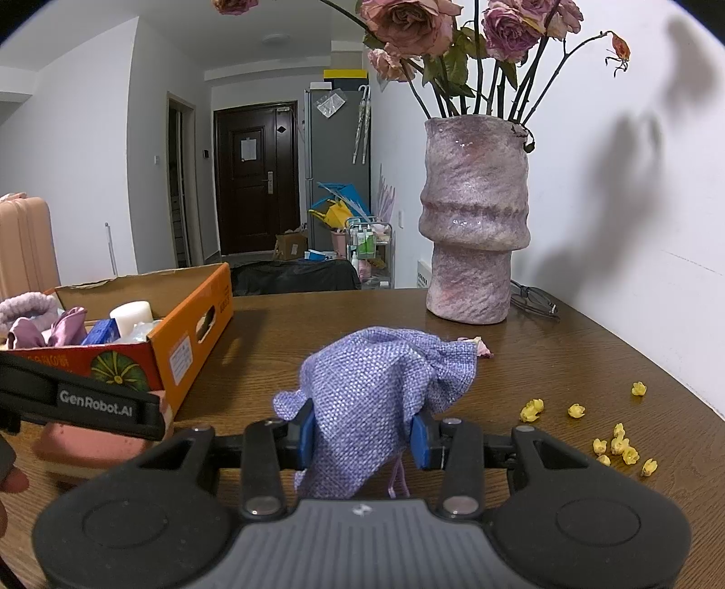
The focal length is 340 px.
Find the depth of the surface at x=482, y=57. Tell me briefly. Around 24.0 centimeters.
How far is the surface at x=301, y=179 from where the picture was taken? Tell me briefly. About 421.4 centimeters from the camera.
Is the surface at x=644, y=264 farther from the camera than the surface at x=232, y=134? Nope
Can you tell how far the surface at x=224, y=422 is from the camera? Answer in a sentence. That's 22.7 centimeters.
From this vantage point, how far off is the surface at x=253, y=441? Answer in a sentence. It's 8.2 centimeters away.
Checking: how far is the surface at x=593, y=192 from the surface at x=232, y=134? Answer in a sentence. I'd say 468.8 centimeters.
